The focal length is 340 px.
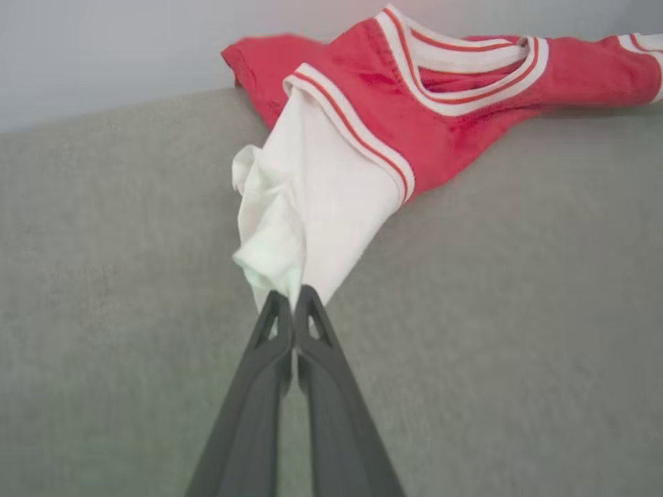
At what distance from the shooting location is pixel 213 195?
8.43 inches

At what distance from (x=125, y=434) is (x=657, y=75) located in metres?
0.423

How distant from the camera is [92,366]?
0.519ft

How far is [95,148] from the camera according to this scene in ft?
0.763

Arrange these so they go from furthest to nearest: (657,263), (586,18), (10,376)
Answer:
(586,18)
(657,263)
(10,376)

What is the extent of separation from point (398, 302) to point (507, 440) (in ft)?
0.260

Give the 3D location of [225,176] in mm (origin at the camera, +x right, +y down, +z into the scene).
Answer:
(-72, -49, 223)

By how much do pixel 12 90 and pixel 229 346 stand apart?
1.166 ft

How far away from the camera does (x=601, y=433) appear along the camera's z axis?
0.172 metres

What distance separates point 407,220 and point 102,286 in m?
0.183

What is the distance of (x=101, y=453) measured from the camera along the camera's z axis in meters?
0.142

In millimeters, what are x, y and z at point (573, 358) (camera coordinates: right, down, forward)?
(125, 57, 186)

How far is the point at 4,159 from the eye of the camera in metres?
0.223

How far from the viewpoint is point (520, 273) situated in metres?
0.205

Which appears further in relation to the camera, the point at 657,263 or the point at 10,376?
the point at 657,263

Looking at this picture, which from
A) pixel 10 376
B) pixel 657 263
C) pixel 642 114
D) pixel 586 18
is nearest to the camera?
pixel 10 376

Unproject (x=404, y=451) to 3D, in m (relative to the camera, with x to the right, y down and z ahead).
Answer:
(0.033, 0.092, 0.157)

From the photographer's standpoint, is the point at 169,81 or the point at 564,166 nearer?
the point at 564,166

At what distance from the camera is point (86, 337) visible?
165 mm

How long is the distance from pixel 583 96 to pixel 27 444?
406 mm

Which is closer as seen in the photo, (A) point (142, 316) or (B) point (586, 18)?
(A) point (142, 316)

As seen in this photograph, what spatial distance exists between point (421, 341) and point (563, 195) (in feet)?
0.497

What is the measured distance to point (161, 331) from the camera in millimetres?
169
